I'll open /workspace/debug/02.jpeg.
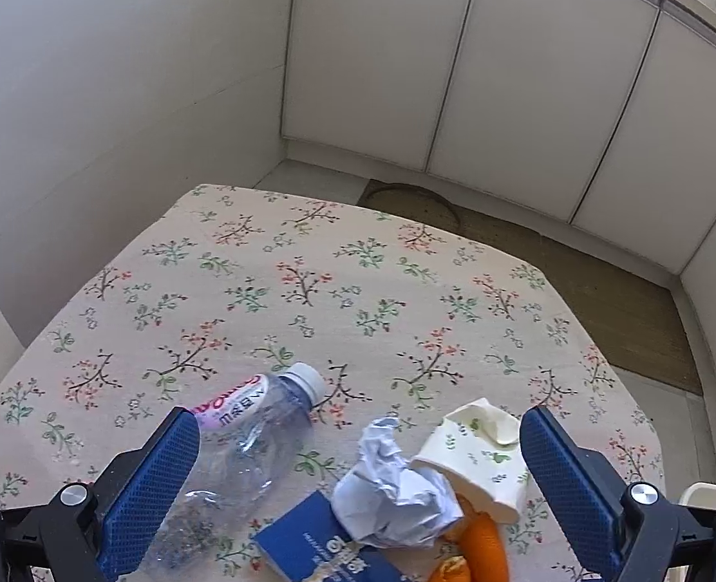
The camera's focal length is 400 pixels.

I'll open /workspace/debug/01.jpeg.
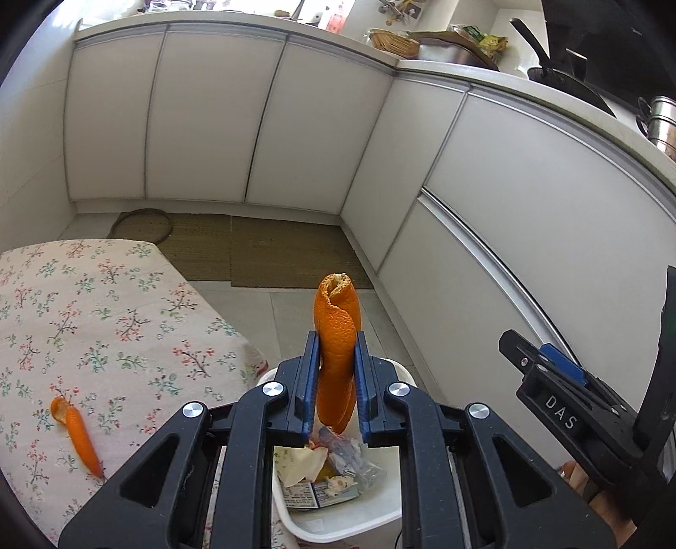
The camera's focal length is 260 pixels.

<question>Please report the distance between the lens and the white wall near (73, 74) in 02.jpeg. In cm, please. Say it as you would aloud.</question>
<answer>Thirty-four centimetres</answer>
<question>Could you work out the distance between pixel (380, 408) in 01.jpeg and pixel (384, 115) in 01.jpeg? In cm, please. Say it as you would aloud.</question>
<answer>Ninety-seven centimetres</answer>
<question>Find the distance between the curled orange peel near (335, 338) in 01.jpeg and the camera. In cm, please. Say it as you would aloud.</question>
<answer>Eleven centimetres</answer>
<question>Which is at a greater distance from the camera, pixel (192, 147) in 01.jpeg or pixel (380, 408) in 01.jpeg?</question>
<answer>Pixel (192, 147) in 01.jpeg</answer>
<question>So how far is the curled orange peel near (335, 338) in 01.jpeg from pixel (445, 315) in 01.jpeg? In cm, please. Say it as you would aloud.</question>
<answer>Fifty-three centimetres</answer>
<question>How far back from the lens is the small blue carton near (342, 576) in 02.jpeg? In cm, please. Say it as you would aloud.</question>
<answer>Nineteen centimetres</answer>
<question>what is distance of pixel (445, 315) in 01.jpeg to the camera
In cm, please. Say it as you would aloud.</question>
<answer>Fifty-seven centimetres</answer>
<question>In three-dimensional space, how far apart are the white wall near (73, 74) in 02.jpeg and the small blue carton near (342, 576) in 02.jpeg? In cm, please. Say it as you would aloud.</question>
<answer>Fifty-seven centimetres</answer>
